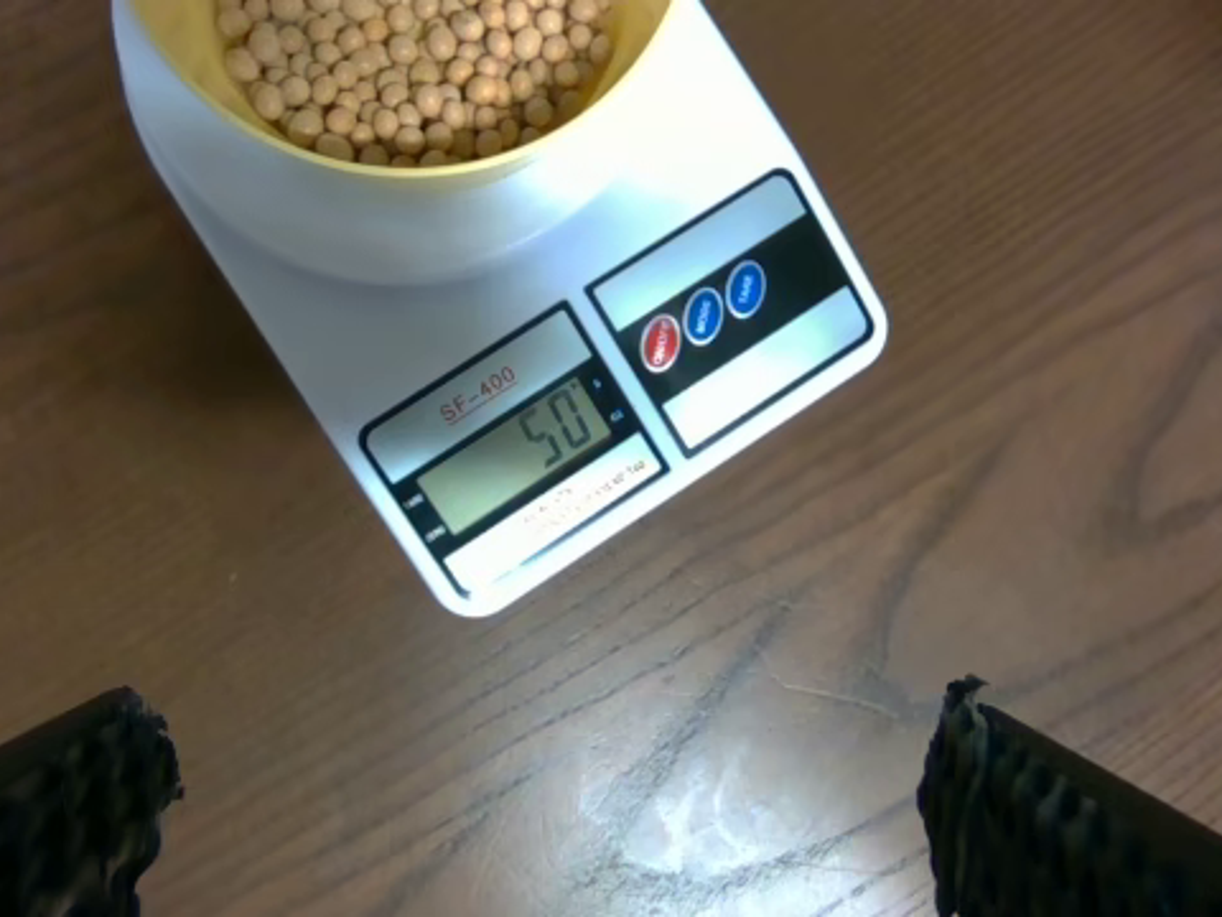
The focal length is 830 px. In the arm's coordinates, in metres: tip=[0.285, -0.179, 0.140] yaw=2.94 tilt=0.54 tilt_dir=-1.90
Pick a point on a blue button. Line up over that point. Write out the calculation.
Blue button: pixel (747, 281)
Where the gripper would land: (510, 613)
Error right in the image: about 0.063 m
Error up in the image: about 0.095 m
Image right, in the arm's axes = (cos(yaw), sin(yaw)) = (cos(2.94), sin(2.94)) = (-0.980, 0.200)
Image up, in the arm's axes = (-sin(yaw), cos(yaw)) = (-0.200, -0.980)
Move = error right * image right + error up * image up = 0.063 * (-0.980, 0.200) + 0.095 * (-0.200, -0.980) = (-0.081, -0.081) m
Goal = tip + move = (0.285, -0.179) + (-0.081, -0.081) = (0.204, -0.260) m
Length of the move = sqrt((-0.081)^2 + (-0.081)^2) = 0.115 m
Lined up before the move (within 0.02 m)? 0.115 >= 0.02, so no
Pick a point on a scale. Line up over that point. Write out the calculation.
Scale: pixel (533, 393)
Where the gripper would land: (510, 613)
Error right in the image: about 0.004 m
Error up in the image: about 0.061 m
Image right, in the arm's axes = (cos(yaw), sin(yaw)) = (cos(2.94), sin(2.94)) = (-0.980, 0.200)
Image up, in the arm's axes = (-sin(yaw), cos(yaw)) = (-0.200, -0.980)
Move = error right * image right + error up * image up = 0.004 * (-0.980, 0.200) + 0.061 * (-0.200, -0.980) = (-0.016, -0.059) m
Goal = tip + move = (0.285, -0.179) + (-0.016, -0.059) = (0.269, -0.238) m
Length of the move = sqrt((-0.016)^2 + (-0.059)^2) = 0.061 m
Lined up before the move (within 0.02 m)? 0.061 >= 0.02, so no
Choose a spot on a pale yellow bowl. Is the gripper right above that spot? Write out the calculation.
Pale yellow bowl: pixel (187, 52)
Where the gripper would land: (510, 613)
Error right in the image: about -0.071 m
Error up in the image: about 0.120 m
Image right, in the arm's axes = (cos(yaw), sin(yaw)) = (cos(2.94), sin(2.94)) = (-0.980, 0.200)
Image up, in the arm's axes = (-sin(yaw), cos(yaw)) = (-0.200, -0.980)
Move = error right * image right + error up * image up = -0.071 * (-0.980, 0.200) + 0.120 * (-0.200, -0.980) = (0.046, -0.132) m
Goal = tip + move = (0.285, -0.179) + (0.046, -0.132) = (0.331, -0.311) m
Length of the move = sqrt(0.046^2 + (-0.132)^2) = 0.140 m
Lined up (within 0.02 m)? 0.140 >= 0.02, so no
